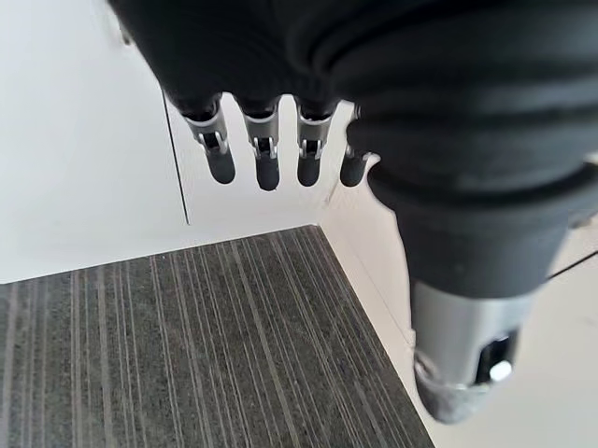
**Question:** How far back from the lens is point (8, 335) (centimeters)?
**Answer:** Approximately 58.4 centimeters

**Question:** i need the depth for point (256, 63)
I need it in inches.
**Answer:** Approximately 2.5 inches

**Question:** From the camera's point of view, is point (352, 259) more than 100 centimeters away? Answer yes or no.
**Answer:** No

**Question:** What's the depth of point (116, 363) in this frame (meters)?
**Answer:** Approximately 0.594 meters

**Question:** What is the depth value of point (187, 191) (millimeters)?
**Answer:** Approximately 618 millimeters

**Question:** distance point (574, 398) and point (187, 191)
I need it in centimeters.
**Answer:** Approximately 70.1 centimeters

